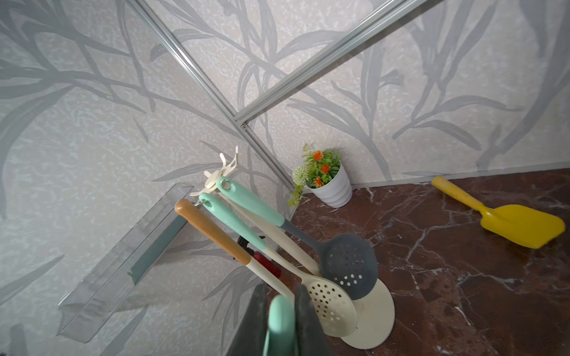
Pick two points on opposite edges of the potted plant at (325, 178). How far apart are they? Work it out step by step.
Real span ≈ 18.1 cm
Edge pixels: (292, 173), (349, 182)
Span in pixels = √((349 − 292)² + (182 − 173)²) = 58 px
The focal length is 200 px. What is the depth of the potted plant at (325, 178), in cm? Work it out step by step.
Depth = focal length × real span ÷ span in pixels = 200 × 18.1 ÷ 58 = 62.4 cm
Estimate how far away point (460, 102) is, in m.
0.403
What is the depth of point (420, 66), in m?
0.392
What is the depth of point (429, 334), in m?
0.338
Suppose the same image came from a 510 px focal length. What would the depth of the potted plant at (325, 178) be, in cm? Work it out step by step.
Depth = focal length × real span ÷ span in pixels = 510 × 18.1 ÷ 58 = 159.2 cm
